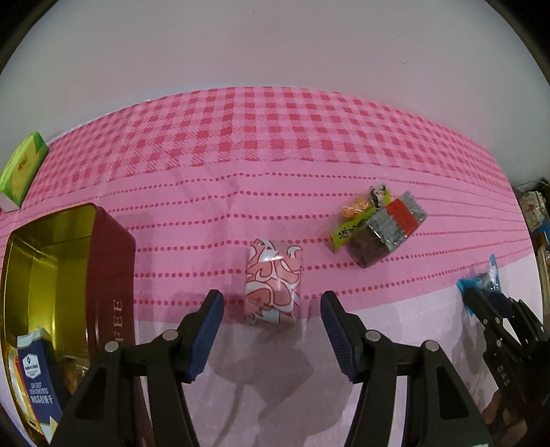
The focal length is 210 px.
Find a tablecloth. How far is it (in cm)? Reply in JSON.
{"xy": [275, 137], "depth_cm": 19.6}
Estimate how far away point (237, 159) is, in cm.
18.0
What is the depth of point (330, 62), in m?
0.21
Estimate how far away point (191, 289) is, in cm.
13.4
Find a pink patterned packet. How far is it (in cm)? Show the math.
Location: (273, 282)
Edges: (269, 323), (276, 241)
Apparent size = sqrt((276 - 269)**2 + (323 - 241)**2) = 82 px
Real size ~ 4.7 cm
Depth = focal length * real size / apparent size = 210 * 4.7 / 82 = 12.0 cm
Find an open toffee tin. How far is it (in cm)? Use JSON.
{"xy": [110, 261], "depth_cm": 10.6}
